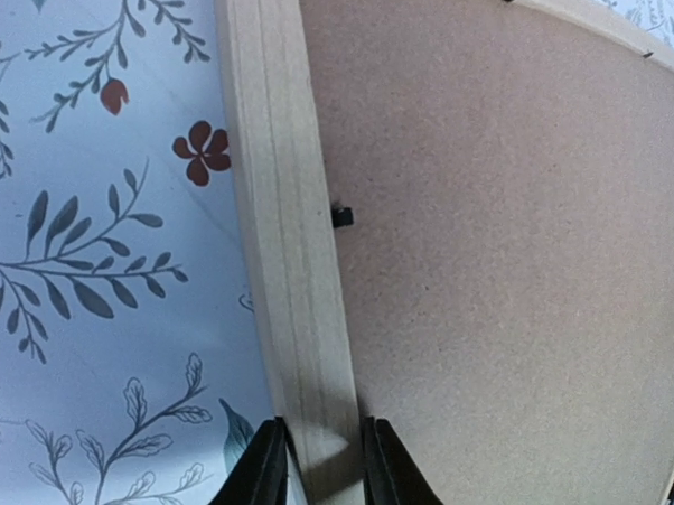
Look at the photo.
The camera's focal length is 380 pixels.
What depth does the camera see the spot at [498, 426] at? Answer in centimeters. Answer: The spot at [498, 426] sits about 12.6 centimeters away.
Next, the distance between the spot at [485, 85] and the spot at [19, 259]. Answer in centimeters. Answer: It's about 15.6 centimeters.
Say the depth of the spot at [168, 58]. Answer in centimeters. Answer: It's 9.1 centimeters away.
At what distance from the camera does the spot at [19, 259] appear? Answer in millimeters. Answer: Approximately 79 millimeters.
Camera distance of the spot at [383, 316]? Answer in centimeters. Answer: Estimated at 10.8 centimeters.
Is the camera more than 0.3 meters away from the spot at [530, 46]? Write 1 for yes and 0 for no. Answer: 0
